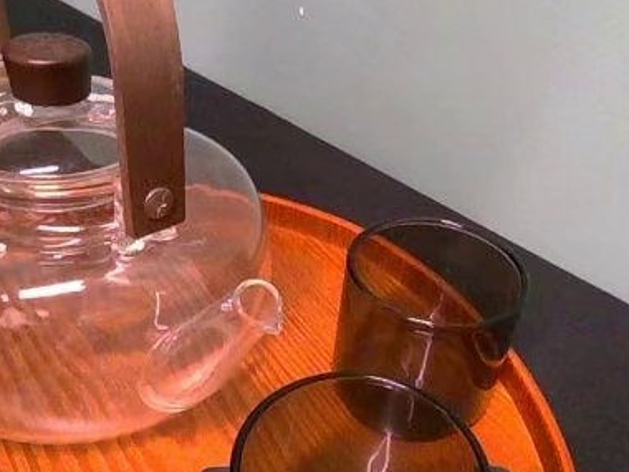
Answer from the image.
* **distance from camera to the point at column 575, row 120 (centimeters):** 34.5
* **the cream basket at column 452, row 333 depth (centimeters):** not in the image
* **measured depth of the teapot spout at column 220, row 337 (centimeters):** 20.9
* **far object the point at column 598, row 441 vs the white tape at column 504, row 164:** white tape not found
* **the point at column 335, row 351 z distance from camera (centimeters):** 26.7
